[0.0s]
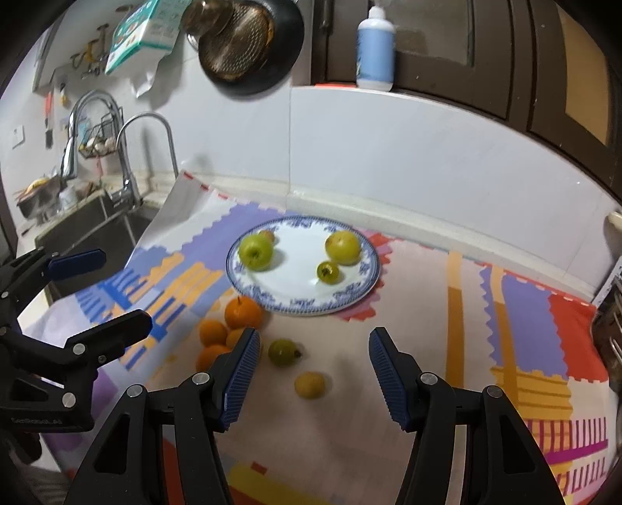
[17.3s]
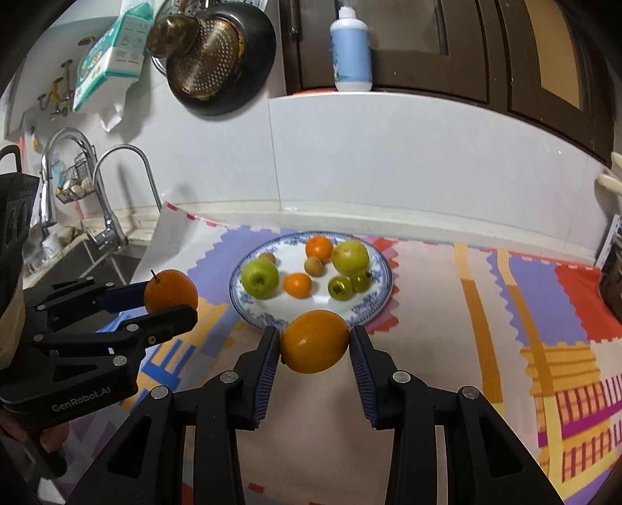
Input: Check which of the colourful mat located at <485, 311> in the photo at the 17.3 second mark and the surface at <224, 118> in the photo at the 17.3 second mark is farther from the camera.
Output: surface at <224, 118> in the photo at the 17.3 second mark
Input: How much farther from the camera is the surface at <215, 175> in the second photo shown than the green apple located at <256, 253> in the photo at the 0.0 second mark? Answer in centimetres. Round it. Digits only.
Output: 12
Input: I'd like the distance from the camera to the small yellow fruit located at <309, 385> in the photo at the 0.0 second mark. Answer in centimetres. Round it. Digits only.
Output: 19
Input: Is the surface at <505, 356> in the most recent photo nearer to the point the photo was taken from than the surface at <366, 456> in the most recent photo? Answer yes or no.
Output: No
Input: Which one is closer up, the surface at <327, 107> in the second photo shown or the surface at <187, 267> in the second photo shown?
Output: surface at <327, 107> in the second photo shown
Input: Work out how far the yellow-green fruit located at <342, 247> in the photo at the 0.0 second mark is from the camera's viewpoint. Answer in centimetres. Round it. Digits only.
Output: 32
